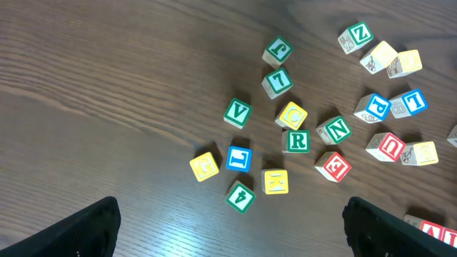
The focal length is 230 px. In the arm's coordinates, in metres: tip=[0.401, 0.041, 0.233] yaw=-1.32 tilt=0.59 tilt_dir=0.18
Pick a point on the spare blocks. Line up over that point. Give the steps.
Spare blocks: at (296, 141)
Spot straight below the gripper: (220, 174)
Gap right in the picture: about 0.102 m
Gap up in the picture: about 0.047 m
Picture right, in the arm's axes = (cos(yaw), sin(yaw)) = (cos(-1.32), sin(-1.32)) = (0.248, -0.969)
Picture up, in the arm's axes = (-sin(yaw), cos(yaw)) = (0.969, 0.248)
Move = gap right * picture right + gap up * picture up = 0.102 * (0.248, -0.969) + 0.047 * (0.969, 0.248) = (0.071, -0.087) m
New position = tip + move = (0.401, 0.041) + (0.071, -0.087) = (0.472, -0.046) m
Distance to move = sqrt(0.071^2 + (-0.087)^2) = 0.112 m
Lined up already (within 0.02 m)? 0.112 >= 0.02, so no
